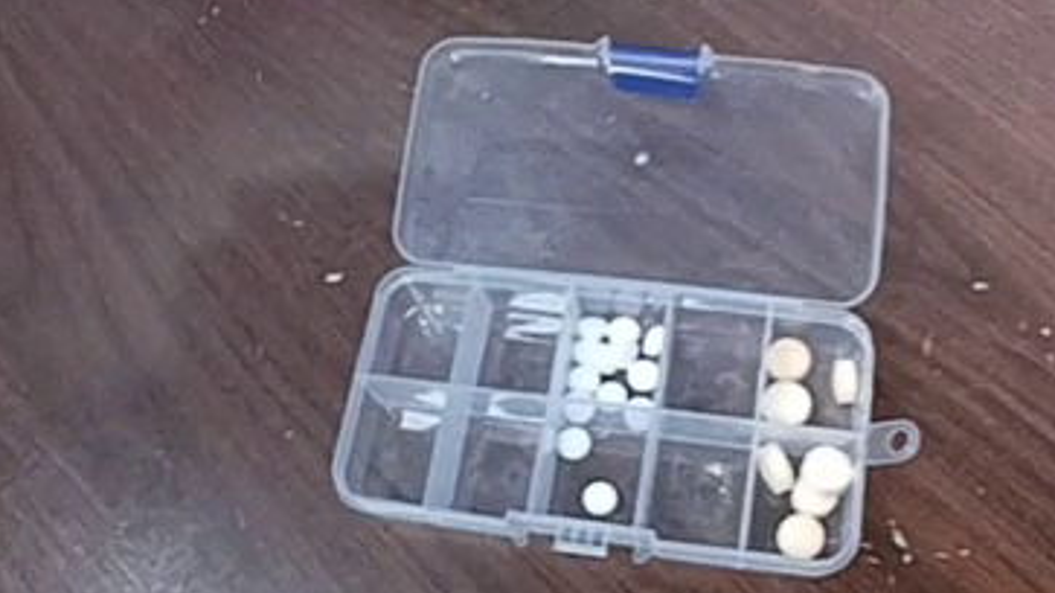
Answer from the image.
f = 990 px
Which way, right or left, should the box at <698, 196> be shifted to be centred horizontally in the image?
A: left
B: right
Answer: A
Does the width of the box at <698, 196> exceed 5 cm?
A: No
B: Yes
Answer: B
